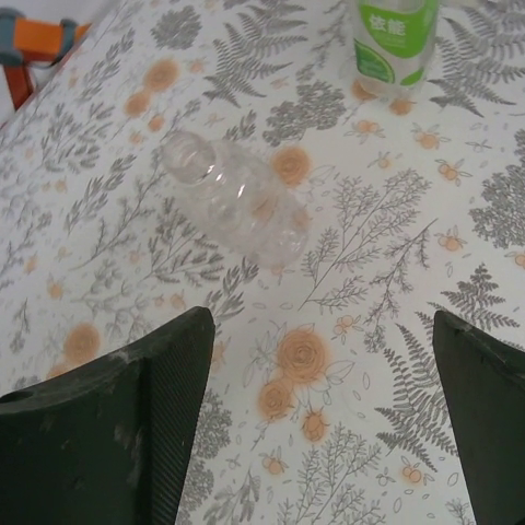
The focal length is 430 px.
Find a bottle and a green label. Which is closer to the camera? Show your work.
Bottle: pixel (232, 196), depth: about 26.3 cm
Green label: pixel (403, 33), depth: about 29.9 cm
Comparison: 26.3 < 29.9
Closer to the camera: bottle
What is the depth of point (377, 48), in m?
0.319
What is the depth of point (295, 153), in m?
0.401
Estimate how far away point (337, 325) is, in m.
0.355
